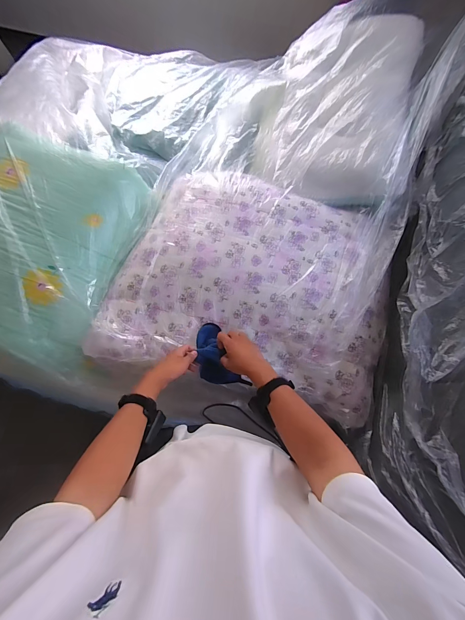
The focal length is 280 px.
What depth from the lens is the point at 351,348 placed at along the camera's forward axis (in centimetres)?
75.3

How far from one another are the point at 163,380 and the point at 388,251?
686 mm

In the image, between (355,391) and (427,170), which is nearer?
(355,391)

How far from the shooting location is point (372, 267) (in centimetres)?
78.5

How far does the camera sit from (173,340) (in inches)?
30.79

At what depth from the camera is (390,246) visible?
78.9cm

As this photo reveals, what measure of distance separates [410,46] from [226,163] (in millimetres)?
729

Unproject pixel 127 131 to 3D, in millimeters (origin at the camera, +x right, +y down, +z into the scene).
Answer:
(-435, -739, 1170)

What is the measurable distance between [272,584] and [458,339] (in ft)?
1.867

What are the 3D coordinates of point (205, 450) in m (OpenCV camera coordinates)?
(-0.042, 0.224, 0.452)

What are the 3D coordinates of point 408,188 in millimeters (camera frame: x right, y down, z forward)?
(514, -356, 825)

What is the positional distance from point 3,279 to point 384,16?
57.96 inches

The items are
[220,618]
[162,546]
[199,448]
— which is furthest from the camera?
[199,448]

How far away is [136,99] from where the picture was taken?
4.135 feet

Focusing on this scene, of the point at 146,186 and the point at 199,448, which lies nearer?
the point at 199,448

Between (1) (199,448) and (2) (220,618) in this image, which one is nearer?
(2) (220,618)

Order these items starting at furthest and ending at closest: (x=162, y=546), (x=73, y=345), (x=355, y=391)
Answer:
(x=73, y=345)
(x=355, y=391)
(x=162, y=546)

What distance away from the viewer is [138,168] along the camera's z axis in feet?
2.975

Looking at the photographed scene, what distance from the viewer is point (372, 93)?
87.9 cm

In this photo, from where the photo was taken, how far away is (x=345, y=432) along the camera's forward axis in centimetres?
72.9

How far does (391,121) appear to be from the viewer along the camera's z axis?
2.719 ft

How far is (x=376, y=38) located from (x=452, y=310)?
968 mm

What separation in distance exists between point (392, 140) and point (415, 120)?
0.098 m
